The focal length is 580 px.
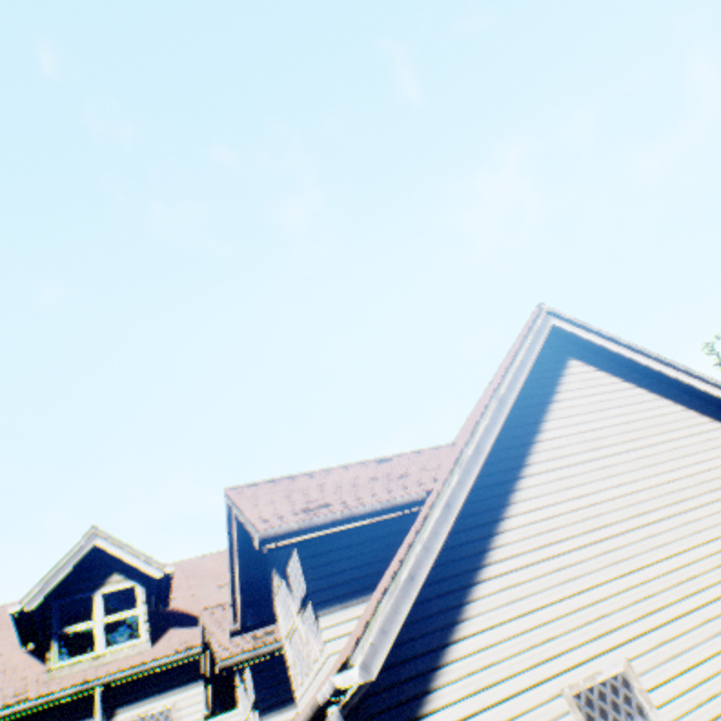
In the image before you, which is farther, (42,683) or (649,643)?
(42,683)

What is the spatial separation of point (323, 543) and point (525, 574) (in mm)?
2835

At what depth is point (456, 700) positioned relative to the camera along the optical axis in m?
6.28

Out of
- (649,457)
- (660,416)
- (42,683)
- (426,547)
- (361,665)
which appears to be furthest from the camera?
(42,683)

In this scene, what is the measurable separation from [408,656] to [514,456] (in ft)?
10.6

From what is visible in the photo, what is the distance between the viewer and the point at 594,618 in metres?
7.21

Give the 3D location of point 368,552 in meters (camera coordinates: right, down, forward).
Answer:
(0.17, 2.71, 8.67)

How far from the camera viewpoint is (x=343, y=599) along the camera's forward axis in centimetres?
817

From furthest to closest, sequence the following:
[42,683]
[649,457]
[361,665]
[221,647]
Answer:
[42,683], [221,647], [649,457], [361,665]

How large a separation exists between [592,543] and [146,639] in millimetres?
11941

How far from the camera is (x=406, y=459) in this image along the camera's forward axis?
10.8m

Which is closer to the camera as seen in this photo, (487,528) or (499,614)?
(499,614)

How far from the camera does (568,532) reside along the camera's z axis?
792 centimetres

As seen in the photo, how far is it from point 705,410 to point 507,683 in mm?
6625

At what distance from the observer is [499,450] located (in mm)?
8544

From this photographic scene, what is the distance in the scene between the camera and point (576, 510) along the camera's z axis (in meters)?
8.18

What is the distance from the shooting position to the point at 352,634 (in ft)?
23.9

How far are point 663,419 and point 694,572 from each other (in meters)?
2.76

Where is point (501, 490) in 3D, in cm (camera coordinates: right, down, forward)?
(198, 176, 809)

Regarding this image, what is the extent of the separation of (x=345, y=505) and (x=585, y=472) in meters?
3.59

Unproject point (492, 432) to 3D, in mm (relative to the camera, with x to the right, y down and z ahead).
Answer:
(1892, 989, 8189)

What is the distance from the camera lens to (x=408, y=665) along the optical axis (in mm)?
6384

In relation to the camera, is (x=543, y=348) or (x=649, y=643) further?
(x=543, y=348)
